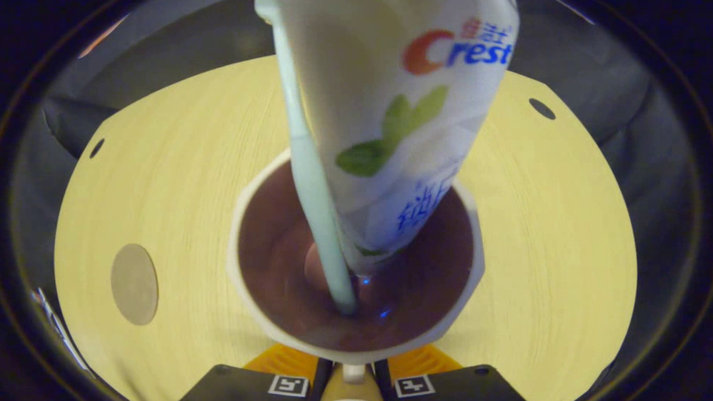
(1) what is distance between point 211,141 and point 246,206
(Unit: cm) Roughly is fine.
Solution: 20
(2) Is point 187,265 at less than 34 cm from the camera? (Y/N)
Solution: Y.
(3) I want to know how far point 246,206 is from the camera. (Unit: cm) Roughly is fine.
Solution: 7
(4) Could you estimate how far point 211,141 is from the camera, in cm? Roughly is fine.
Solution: 21
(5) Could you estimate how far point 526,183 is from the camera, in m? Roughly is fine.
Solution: 0.19
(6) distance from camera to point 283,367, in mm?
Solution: 68
